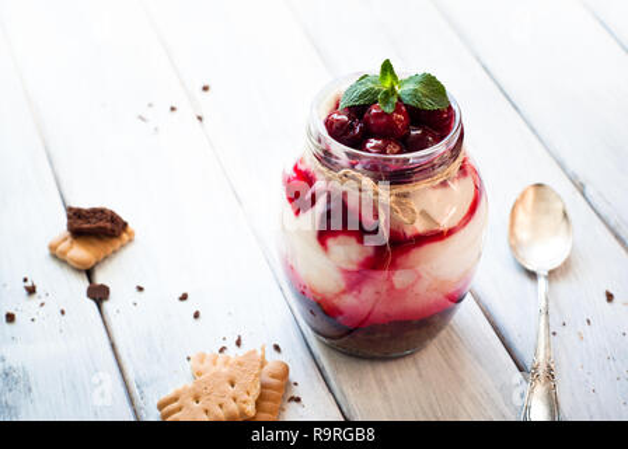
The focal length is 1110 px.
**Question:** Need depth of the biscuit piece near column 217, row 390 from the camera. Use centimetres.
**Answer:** 50.3cm

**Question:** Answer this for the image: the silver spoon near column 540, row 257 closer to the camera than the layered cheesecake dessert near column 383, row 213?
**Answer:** no

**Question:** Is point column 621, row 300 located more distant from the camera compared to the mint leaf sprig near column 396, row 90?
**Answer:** yes

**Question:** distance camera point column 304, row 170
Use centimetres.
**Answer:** 47.8cm

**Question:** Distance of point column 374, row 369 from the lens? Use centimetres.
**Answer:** 52.2cm

